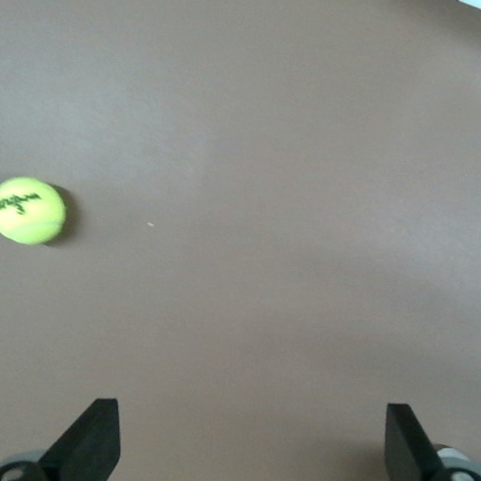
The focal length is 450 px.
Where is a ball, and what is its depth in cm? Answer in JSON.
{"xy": [25, 206], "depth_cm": 44.6}
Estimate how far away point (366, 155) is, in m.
0.53
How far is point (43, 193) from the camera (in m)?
0.46
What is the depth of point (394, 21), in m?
0.51
